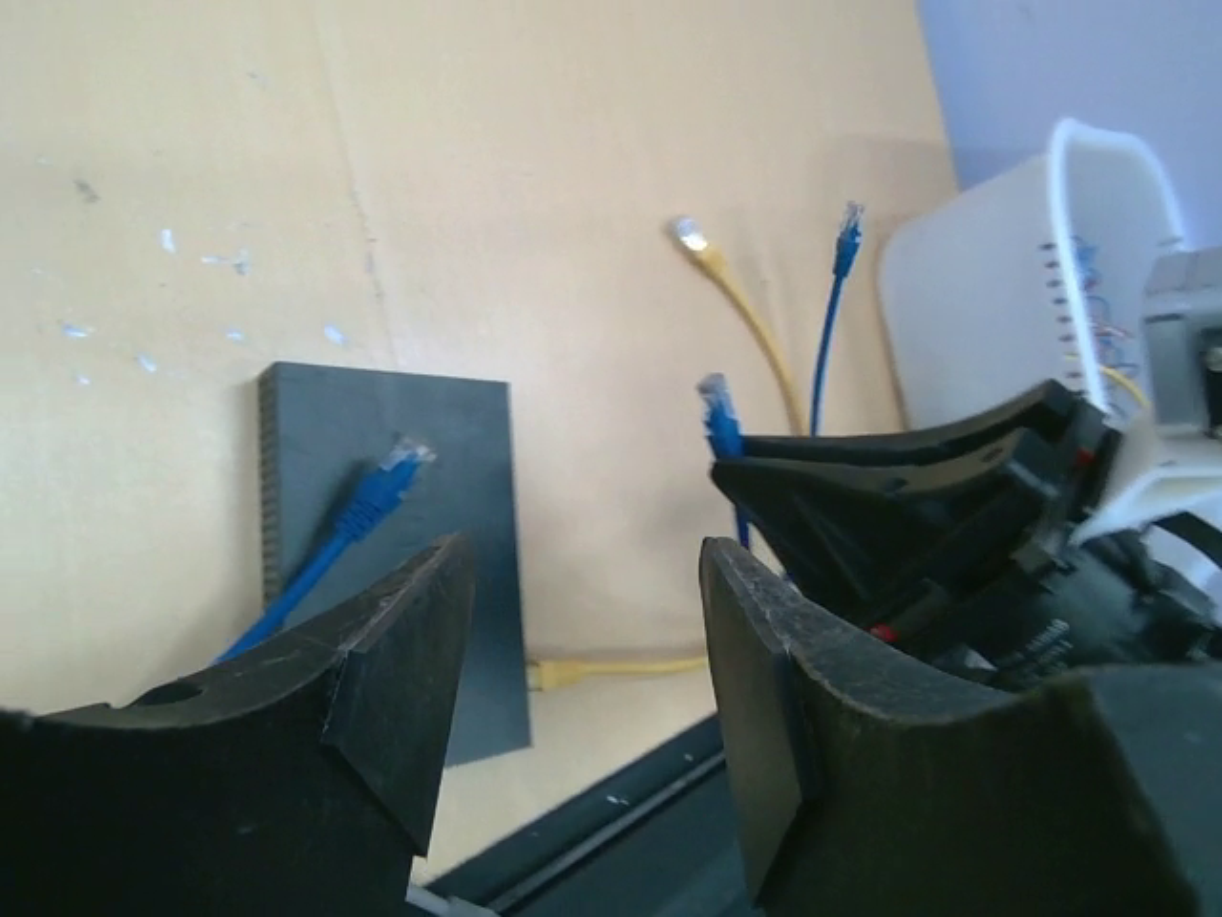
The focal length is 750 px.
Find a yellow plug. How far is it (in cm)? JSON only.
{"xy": [707, 256], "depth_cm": 45.6}
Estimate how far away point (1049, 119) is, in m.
0.666
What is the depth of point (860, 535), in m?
0.258
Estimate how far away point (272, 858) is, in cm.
6.8
